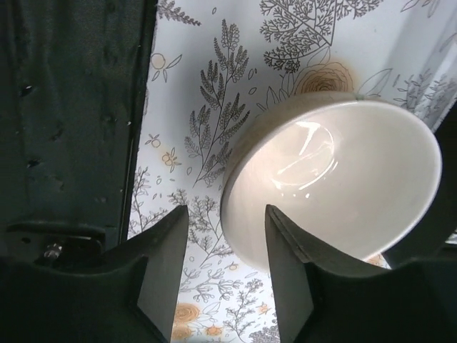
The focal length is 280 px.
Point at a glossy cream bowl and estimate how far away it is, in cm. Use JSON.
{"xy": [335, 178], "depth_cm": 20.7}
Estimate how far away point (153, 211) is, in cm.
21.8
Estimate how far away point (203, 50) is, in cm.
15.7
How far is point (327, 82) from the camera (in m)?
0.176
